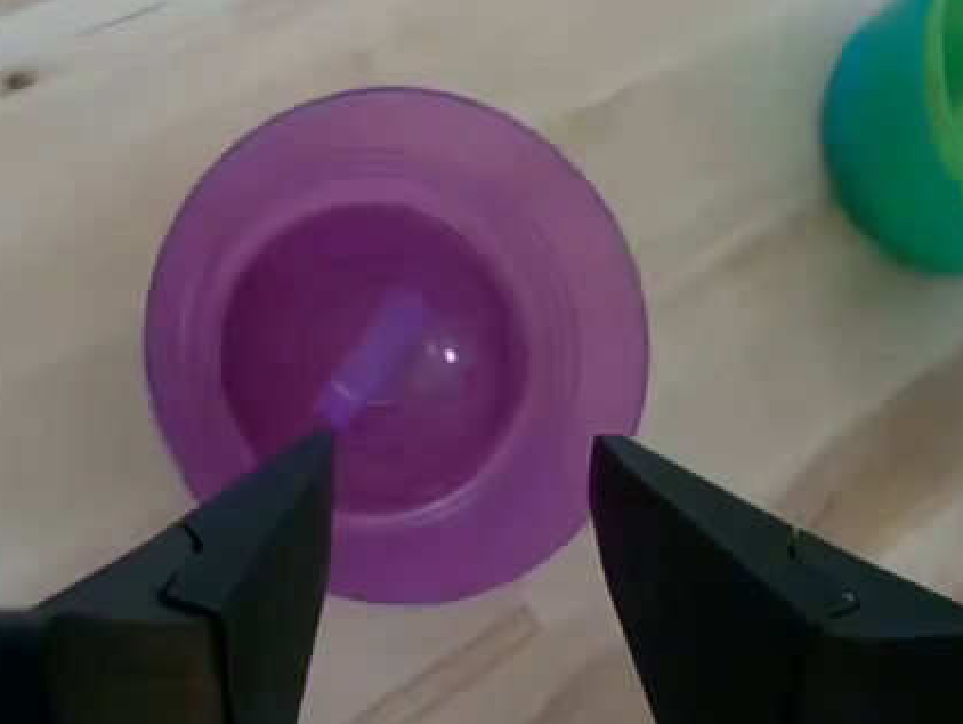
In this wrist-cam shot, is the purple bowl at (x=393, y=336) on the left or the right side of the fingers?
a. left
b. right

a

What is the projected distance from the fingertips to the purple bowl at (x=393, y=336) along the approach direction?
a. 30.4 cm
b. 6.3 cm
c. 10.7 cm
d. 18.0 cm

c

